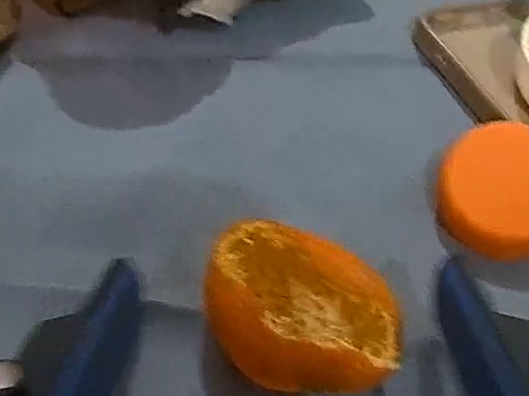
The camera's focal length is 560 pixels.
When pixel columns are numbered from the left, which object has the smaller column index, the orange cap at 503,190 or the half orange peel? Answer in JSON.
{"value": "the half orange peel"}
If the orange cap at 503,190 is nudged a bit to the right in the camera view, does the horizontal gap between it and the half orange peel shrink? Answer in JSON.
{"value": "no"}
If the screen darkens row by row starting at the bottom, which of the half orange peel or the orange cap at 503,190 goes dark first? Answer in JSON.
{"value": "the half orange peel"}
